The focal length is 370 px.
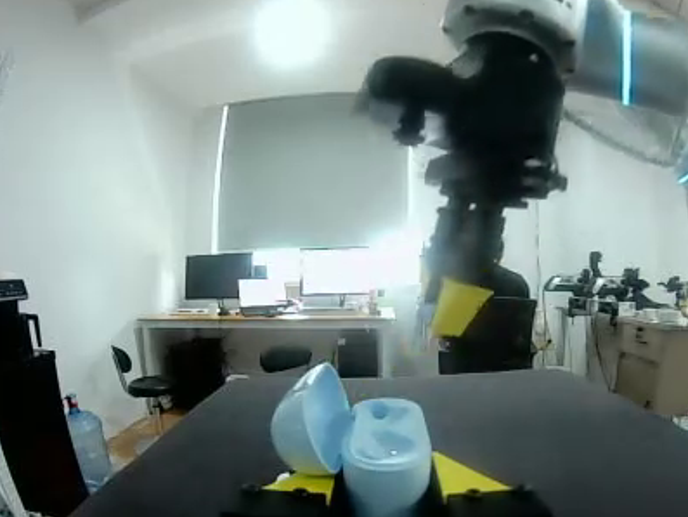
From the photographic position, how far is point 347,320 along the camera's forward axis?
2.001 m

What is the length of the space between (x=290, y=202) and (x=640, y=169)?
301.8 cm

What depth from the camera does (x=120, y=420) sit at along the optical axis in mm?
1833

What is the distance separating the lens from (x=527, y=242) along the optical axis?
271.6 centimetres

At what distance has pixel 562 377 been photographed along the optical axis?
22.52 inches

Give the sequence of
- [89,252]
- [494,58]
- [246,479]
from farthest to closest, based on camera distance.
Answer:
[89,252], [246,479], [494,58]

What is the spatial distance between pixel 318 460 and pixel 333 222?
105.10 inches

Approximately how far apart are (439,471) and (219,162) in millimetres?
3125

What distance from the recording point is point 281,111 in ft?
9.438

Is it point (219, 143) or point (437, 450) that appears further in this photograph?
point (219, 143)

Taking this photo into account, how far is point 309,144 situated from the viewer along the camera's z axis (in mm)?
2823

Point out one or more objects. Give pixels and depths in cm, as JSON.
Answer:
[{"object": "earbud case", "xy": [383, 467], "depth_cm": 9.0}]

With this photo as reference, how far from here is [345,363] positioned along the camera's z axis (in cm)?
215.9

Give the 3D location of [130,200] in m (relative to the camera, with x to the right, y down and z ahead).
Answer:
(-1.439, -0.443, 2.151)

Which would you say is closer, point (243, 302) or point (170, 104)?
point (243, 302)

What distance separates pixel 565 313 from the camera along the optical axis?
87.39 inches

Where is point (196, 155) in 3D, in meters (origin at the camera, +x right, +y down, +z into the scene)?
(-1.283, -0.928, 2.919)

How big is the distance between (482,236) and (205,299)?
2.560m
